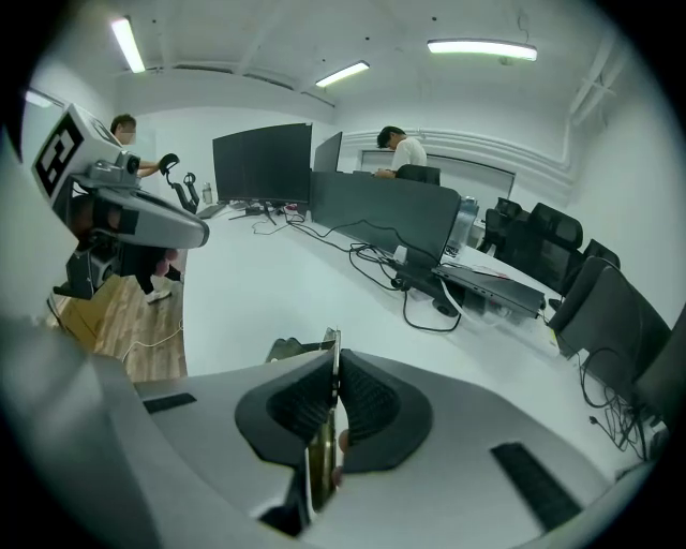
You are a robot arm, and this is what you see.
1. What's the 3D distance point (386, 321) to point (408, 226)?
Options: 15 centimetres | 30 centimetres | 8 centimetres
30 centimetres
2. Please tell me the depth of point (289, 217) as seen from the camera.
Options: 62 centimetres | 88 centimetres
88 centimetres
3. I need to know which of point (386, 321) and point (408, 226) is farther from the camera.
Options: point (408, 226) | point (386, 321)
point (408, 226)
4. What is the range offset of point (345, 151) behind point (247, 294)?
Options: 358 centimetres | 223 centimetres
358 centimetres
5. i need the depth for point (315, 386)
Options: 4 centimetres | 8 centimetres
8 centimetres
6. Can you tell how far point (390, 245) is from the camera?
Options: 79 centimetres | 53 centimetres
53 centimetres
